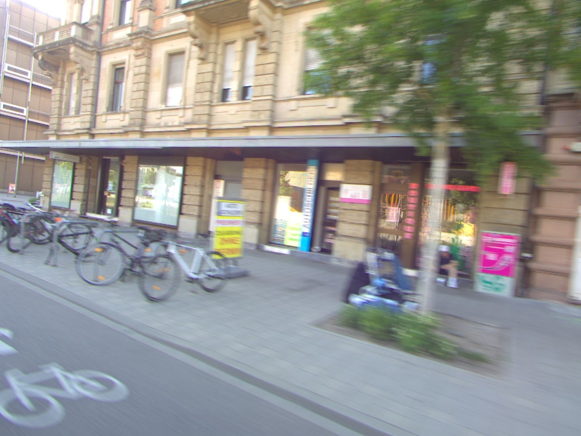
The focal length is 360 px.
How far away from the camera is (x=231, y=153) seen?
1240 cm

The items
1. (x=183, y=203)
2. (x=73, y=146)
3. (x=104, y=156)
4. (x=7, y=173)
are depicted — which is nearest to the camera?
(x=183, y=203)

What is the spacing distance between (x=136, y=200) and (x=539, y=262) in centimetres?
1519

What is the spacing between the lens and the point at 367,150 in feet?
30.7

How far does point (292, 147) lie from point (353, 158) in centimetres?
188

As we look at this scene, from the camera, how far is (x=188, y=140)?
12.2 metres

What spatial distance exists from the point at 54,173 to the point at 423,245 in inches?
777

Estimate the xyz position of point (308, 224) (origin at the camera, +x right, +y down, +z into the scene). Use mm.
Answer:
(603, 216, 11591)

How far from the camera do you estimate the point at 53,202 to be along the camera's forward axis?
20.3 meters

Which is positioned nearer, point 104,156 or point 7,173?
point 104,156

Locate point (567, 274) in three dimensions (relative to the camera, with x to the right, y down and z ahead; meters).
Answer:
(6.18, 1.20, 7.66)

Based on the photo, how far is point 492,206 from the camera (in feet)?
28.4

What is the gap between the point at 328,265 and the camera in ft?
34.0

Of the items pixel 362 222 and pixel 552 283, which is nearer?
pixel 552 283

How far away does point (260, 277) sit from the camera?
7.84m

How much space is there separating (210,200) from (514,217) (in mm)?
10544

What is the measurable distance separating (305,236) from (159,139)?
6.17 m

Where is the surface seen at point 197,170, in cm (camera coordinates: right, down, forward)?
(-361, -176, 1428)

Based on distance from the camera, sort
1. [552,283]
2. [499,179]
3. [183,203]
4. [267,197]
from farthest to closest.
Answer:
[183,203], [267,197], [499,179], [552,283]

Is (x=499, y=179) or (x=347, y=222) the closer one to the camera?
(x=499, y=179)

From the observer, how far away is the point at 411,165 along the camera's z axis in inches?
391

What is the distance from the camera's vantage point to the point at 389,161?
1032 centimetres

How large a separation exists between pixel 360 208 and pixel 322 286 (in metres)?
3.85
